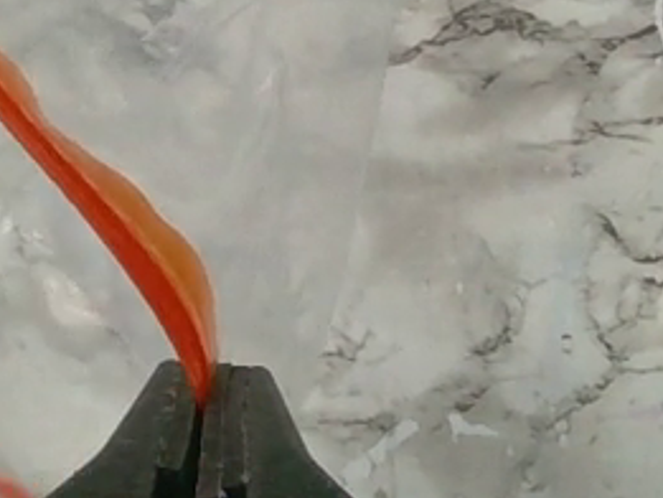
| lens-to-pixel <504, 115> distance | 0.353 meters |
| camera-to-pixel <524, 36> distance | 0.352 meters |
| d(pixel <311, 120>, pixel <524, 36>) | 0.086 meters |
